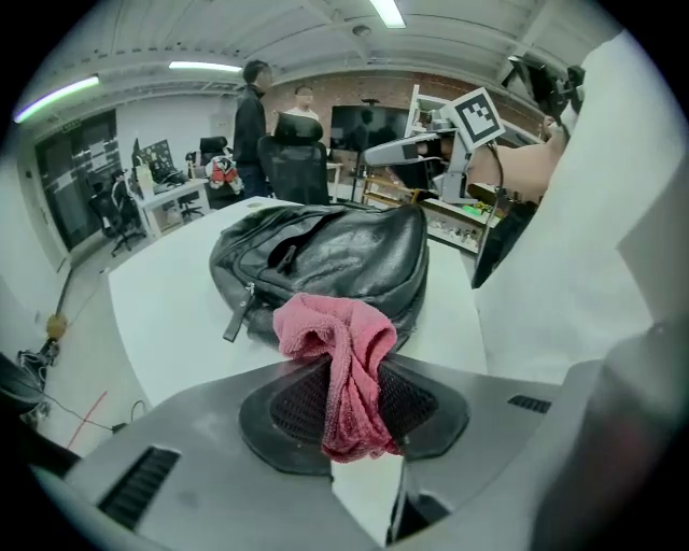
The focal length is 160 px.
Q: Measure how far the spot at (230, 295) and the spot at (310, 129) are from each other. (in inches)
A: Around 39.4 inches
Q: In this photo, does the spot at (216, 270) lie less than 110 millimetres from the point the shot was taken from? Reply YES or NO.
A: NO
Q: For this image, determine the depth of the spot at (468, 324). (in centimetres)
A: Around 24.0 centimetres
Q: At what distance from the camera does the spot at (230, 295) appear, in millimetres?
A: Around 176 millimetres
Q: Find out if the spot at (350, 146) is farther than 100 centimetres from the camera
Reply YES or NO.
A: YES
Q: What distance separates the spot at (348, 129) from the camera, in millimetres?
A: Around 2016 millimetres
